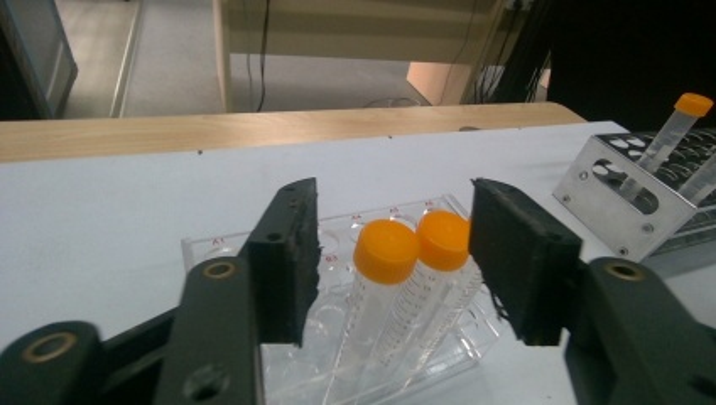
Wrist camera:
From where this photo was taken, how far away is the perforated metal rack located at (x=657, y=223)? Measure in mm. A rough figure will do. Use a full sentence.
As far as I can tell, the perforated metal rack located at (x=657, y=223) is 293mm from the camera.
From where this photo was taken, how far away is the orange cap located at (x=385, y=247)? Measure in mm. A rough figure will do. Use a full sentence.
As far as I can tell, the orange cap located at (x=385, y=247) is 118mm from the camera.
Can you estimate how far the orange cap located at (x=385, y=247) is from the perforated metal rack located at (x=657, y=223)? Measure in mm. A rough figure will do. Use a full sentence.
The perforated metal rack located at (x=657, y=223) and the orange cap located at (x=385, y=247) sit about 292mm from each other.
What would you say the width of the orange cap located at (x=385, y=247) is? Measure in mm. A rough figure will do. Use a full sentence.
A gripper closing on the orange cap located at (x=385, y=247) needs an opening of about 20mm.
